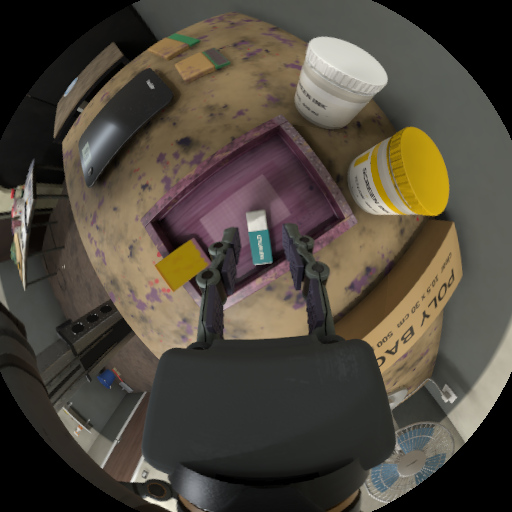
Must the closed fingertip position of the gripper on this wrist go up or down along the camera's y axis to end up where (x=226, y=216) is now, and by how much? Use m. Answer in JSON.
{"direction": "up", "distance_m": 0.040}

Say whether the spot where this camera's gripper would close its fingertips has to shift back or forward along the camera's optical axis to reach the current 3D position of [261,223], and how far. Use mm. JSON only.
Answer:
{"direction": "forward", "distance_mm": 46}

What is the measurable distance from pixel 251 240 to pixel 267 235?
19mm

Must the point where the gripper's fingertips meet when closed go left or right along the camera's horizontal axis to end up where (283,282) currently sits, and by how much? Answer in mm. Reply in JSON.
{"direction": "right", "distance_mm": 31}

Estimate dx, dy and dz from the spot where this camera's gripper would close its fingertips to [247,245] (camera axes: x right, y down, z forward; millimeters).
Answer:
(-15, -5, 65)

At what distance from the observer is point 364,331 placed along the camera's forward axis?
169 mm

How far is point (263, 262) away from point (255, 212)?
58 millimetres

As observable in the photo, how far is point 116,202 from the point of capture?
19.8 centimetres

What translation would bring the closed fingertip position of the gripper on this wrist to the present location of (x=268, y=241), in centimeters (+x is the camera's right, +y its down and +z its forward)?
(0.9, -0.8, 5.0)

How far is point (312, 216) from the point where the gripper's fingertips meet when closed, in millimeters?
93

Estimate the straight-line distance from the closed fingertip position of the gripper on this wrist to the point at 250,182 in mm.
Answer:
94

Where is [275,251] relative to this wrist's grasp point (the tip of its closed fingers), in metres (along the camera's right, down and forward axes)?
(0.019, 0.002, 0.065)

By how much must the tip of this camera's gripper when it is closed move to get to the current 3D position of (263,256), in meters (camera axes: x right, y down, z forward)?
(0.004, 0.008, 0.053)

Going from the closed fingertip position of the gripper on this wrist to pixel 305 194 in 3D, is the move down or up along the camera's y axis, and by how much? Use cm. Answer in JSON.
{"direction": "up", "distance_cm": 6.6}

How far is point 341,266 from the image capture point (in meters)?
0.206

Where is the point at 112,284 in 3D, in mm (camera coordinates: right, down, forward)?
(-261, 52, 227)

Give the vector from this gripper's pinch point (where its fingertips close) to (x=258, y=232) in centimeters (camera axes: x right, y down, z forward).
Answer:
(-0.2, -1.8, 4.8)

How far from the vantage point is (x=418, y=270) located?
15.4cm

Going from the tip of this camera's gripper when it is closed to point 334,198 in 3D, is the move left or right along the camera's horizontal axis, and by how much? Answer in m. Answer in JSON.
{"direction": "right", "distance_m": 0.084}

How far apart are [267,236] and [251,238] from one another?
18 mm
